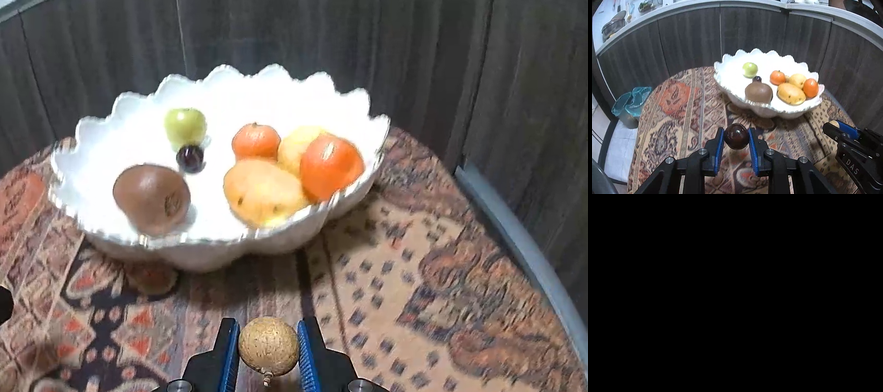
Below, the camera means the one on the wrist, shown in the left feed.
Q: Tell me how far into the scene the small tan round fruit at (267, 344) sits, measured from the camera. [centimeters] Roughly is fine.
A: ~11 cm.
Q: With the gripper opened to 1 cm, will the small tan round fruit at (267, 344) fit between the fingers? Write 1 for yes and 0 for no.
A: 0
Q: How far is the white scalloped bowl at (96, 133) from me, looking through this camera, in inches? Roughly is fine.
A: ~11 in.
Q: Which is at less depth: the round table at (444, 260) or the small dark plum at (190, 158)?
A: The round table.
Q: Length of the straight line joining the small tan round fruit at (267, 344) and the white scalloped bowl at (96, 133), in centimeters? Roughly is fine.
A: ~28 cm.
